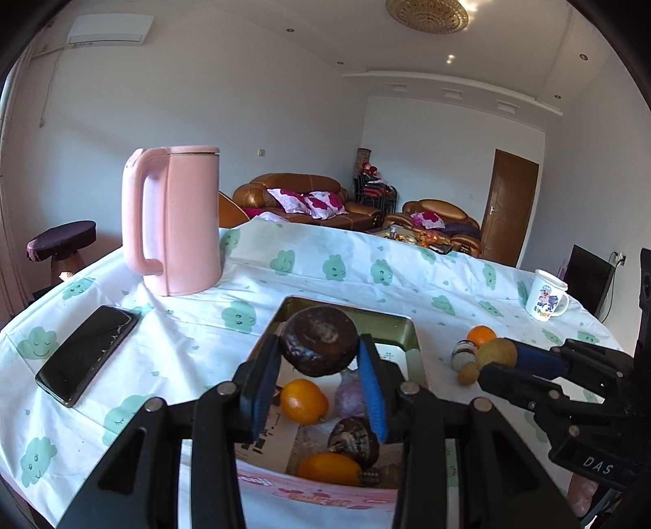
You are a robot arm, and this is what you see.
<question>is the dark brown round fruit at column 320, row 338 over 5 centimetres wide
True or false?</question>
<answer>False.</answer>
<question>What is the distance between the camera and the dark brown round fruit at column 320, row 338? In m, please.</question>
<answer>About 0.109 metres.</answer>
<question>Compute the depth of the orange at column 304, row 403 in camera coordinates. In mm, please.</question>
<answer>About 170 millimetres.</answer>
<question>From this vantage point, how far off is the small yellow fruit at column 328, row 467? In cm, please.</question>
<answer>About 11.7 centimetres.</answer>
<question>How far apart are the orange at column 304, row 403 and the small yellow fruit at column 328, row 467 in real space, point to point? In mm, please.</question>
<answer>About 59 millimetres.</answer>
